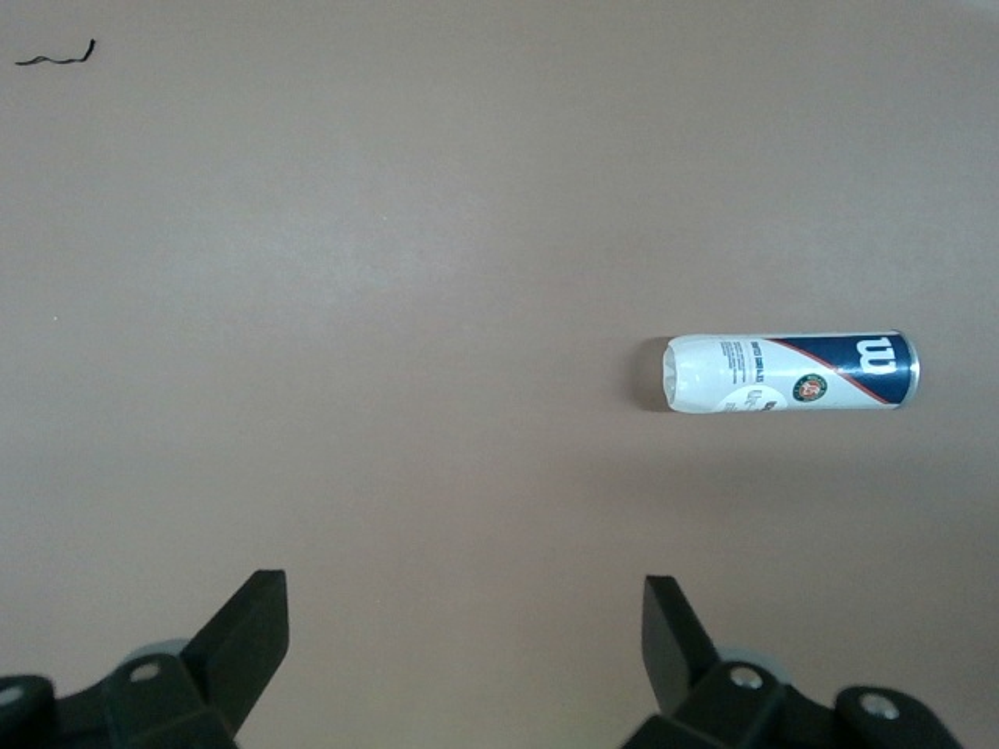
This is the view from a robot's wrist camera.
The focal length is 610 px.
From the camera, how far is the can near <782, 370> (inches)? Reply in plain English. That's 21.3 inches.
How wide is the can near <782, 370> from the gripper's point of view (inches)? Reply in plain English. Best guess: 2.7 inches.
